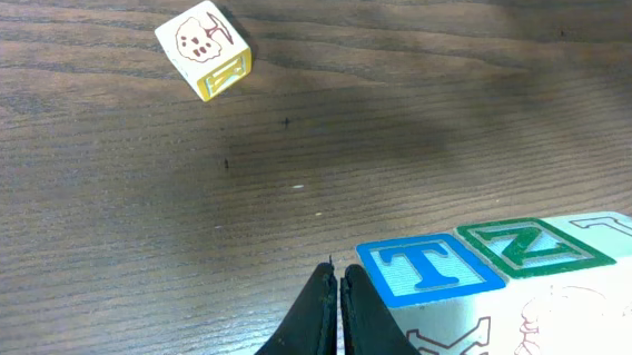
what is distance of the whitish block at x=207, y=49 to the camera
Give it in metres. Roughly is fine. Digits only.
0.16
